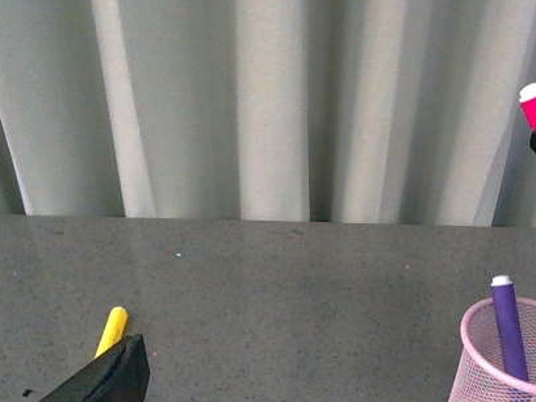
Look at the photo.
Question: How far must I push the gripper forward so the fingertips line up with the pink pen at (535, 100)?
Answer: 18.6 cm.

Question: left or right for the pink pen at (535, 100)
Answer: Right.

